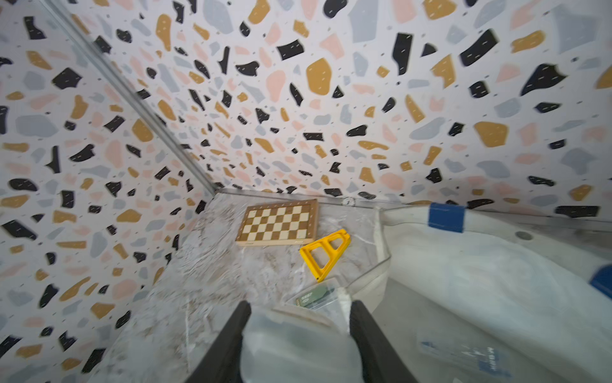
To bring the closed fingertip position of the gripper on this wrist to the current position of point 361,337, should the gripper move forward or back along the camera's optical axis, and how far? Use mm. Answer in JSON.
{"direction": "back", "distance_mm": 17}

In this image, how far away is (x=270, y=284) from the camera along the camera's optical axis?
535mm

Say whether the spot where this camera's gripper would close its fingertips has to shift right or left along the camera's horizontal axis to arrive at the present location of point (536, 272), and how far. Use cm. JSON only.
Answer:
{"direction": "right", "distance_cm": 26.4}

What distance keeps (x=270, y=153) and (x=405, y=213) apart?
0.433 metres

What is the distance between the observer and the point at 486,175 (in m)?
0.432

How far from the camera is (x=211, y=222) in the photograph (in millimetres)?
759

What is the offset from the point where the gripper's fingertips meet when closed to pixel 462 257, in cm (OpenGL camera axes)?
(22.4, -3.7, -20.4)

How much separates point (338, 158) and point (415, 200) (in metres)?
0.223

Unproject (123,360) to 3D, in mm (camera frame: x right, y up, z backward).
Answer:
(-452, -404, -543)

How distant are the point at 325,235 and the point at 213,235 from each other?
388mm

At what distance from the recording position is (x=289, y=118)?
51.4cm

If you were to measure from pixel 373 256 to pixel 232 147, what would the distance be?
49.8 cm

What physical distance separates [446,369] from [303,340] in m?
0.406

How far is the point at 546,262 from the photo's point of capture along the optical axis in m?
0.228

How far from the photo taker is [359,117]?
44.7 centimetres

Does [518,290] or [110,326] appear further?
[110,326]

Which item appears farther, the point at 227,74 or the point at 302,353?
the point at 227,74

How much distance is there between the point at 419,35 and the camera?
318 mm

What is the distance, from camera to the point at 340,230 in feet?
1.795

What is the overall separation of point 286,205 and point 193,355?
15.76 inches

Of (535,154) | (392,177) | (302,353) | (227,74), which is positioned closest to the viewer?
(302,353)

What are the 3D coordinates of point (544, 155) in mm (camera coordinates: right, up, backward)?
(419, 55, -368)

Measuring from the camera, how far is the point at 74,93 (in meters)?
0.543

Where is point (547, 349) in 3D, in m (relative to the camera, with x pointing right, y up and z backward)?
(0.335, -0.202, -0.291)

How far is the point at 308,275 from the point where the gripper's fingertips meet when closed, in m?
0.445

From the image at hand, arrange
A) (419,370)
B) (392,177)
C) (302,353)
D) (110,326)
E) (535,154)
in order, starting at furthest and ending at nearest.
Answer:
(110,326) > (392,177) > (535,154) > (419,370) > (302,353)

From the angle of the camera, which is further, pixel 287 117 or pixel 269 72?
pixel 287 117
